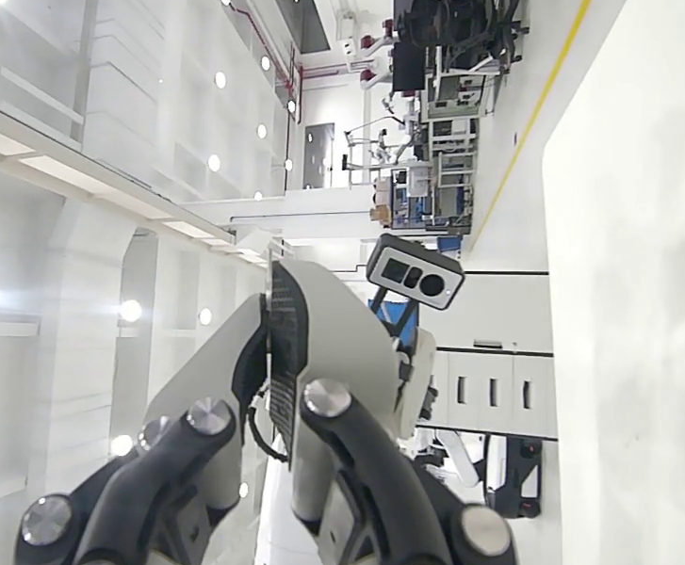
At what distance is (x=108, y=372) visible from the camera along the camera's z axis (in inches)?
155.41

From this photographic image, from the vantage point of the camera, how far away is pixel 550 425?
2.112m

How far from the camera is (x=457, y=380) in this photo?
7.124ft

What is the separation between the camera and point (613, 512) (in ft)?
1.448

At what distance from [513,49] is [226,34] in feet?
11.462

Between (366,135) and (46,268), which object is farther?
(366,135)

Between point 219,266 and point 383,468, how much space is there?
5.880m

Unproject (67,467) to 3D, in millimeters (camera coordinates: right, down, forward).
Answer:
(-2354, 1638, 3493)

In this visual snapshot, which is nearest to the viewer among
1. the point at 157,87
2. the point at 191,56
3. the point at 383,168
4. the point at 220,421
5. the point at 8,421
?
the point at 220,421

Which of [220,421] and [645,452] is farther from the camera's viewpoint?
[645,452]

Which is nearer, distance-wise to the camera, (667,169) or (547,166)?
(667,169)

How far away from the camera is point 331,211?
5455 millimetres

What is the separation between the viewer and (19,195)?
331.2cm

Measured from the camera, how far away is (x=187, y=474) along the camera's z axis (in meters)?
0.074

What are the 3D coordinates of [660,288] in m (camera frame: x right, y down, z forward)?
(0.220, 0.004, 0.350)

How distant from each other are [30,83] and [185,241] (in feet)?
7.025

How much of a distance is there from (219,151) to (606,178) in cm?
589.2

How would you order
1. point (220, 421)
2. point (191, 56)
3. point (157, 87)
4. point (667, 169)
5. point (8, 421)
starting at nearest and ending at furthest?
point (220, 421) → point (667, 169) → point (8, 421) → point (157, 87) → point (191, 56)

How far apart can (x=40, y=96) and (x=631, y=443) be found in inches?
174.79

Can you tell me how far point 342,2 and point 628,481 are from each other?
682.8 cm

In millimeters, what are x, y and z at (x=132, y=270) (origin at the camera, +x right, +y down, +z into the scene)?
(-2167, -142, 4484)

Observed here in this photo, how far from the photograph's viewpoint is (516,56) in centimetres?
427.9

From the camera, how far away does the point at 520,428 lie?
2.129 m
